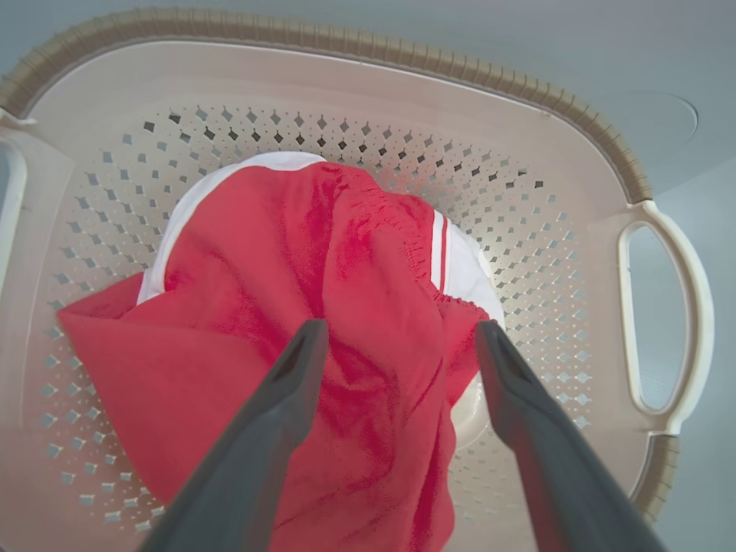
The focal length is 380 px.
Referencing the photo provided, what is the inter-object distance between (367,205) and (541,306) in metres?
0.113

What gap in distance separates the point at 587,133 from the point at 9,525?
269 mm

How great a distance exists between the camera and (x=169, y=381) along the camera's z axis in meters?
0.141

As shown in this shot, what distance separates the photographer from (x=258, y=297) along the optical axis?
0.146 m

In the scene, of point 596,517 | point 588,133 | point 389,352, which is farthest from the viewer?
point 588,133

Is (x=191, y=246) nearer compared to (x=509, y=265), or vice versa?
(x=191, y=246)

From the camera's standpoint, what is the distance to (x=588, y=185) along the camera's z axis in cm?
17.6

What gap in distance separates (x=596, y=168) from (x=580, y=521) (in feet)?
0.552

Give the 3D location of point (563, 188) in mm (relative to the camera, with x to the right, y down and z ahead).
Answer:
(102, -46, 188)

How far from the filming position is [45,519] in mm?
134

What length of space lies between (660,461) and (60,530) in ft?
0.714

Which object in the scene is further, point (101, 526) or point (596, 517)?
point (101, 526)

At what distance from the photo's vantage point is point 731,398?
0.309 metres

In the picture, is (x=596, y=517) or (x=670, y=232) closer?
(x=596, y=517)

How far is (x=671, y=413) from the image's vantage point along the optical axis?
4.94 inches

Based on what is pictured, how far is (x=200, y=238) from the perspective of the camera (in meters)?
0.159

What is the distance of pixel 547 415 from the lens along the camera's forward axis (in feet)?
0.223

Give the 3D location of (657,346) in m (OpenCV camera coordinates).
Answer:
(0.259, 0.063, 0.305)

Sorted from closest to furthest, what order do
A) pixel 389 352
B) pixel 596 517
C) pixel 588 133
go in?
pixel 596 517, pixel 389 352, pixel 588 133

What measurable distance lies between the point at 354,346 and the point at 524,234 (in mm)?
140

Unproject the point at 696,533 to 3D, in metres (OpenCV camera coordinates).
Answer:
(0.282, 0.222, 0.275)

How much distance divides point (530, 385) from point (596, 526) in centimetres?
3.0

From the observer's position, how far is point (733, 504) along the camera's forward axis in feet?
0.939
